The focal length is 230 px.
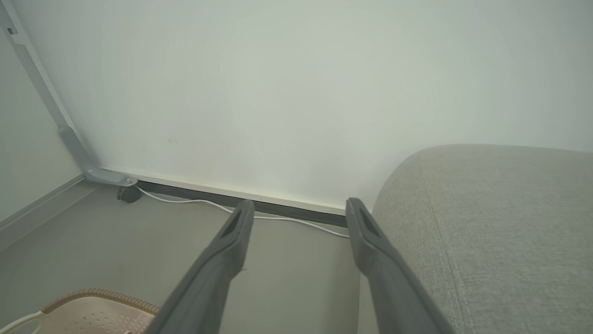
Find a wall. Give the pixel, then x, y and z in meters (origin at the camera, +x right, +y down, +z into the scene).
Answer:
[296,93], at (0.004, -0.193, 0.482)

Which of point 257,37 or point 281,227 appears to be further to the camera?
point 281,227

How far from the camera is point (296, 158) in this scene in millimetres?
580

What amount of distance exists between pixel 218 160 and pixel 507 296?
64.4 centimetres

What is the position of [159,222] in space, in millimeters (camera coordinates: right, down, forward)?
(-411, 116, 685)

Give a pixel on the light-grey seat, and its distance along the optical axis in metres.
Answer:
[486, 232], 0.174 metres

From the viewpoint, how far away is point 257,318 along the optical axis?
455mm

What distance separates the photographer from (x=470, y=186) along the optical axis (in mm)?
224

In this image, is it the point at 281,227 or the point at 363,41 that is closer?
the point at 363,41

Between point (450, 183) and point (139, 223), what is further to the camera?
point (139, 223)

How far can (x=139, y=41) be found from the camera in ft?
1.654

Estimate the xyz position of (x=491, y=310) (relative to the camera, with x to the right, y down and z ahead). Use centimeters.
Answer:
(11.9, 7.6, 13.1)

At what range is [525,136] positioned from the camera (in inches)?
16.08

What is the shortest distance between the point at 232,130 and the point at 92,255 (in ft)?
1.634

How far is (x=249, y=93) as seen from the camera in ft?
1.672

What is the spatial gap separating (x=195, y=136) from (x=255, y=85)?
24.2 centimetres

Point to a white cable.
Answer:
(185, 201)

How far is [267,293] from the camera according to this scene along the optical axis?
49.8 cm

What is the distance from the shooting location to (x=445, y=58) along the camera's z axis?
377 mm

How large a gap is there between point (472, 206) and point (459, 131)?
0.314 meters
